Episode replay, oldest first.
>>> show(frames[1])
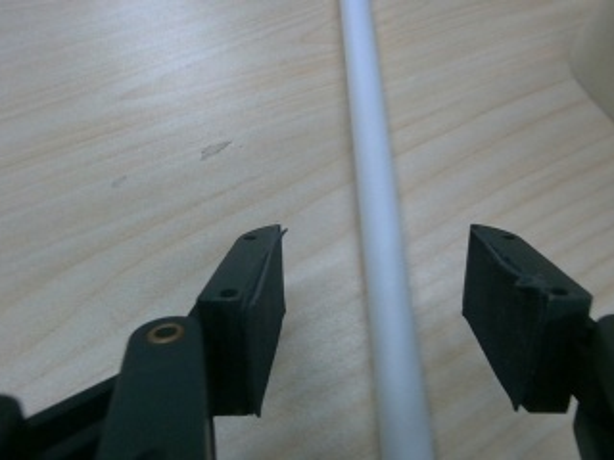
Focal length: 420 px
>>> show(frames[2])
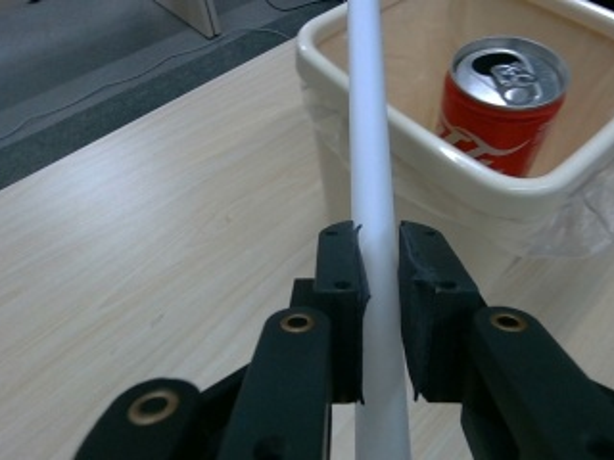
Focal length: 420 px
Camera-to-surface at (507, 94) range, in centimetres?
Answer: Estimated at 18.2 cm.
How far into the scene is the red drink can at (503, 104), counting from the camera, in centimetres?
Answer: I'd say 17.9 cm.
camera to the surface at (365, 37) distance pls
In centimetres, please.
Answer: Maybe 15.4 cm.
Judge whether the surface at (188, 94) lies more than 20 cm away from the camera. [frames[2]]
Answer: Yes.
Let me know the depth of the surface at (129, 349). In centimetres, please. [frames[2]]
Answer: Roughly 28.9 cm from the viewpoint.
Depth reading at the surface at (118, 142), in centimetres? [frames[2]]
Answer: Estimated at 40.9 cm.
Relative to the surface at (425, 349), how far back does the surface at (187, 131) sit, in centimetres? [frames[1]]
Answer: Just about 3.7 cm.
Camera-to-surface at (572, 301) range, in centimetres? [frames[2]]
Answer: Roughly 27.8 cm.
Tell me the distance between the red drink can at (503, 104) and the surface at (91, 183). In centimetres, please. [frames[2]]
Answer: I get 34.1 cm.
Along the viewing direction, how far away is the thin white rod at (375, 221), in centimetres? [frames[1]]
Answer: Close to 12.8 cm.
